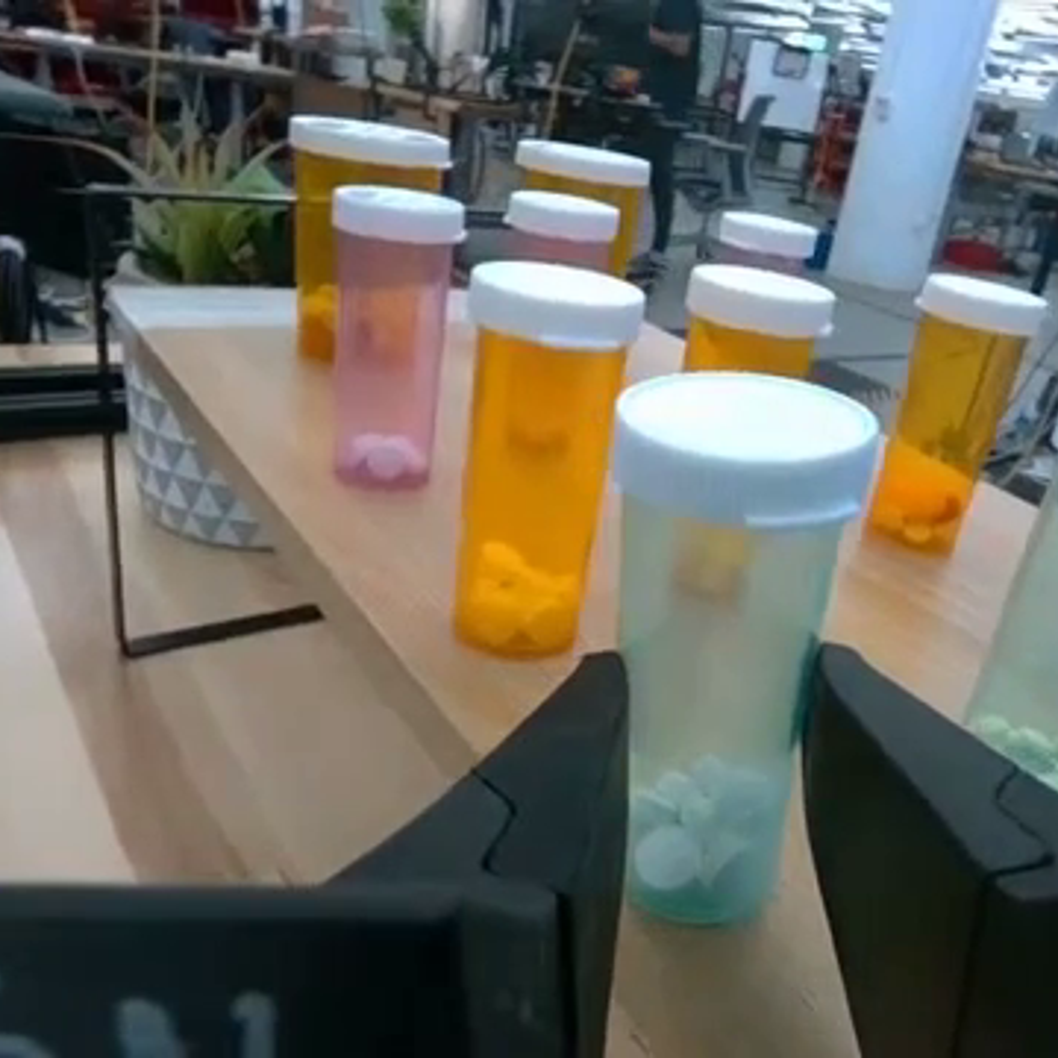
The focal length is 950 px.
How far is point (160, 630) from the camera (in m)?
0.399
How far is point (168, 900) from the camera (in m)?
0.036
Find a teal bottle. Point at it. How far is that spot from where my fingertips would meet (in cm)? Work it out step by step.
Where the fingertips would meet: at (708, 696), depth ≈ 10.9 cm
Teal bottle: at (736, 636), depth ≈ 9.9 cm
Ahead = object depth - fingertip depth = 9.9 - 10.9 = -1.0 cm
Right of the fingertips ≈ 0.2 cm
Down from the fingertips ≈ -0.8 cm
Distance = sqrt(ahead^2 + right^2 + down^2) = sqrt((-1.0)^2 + 0.2^2 + (-0.8)^2) = 1.3 cm
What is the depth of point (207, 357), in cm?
27.4
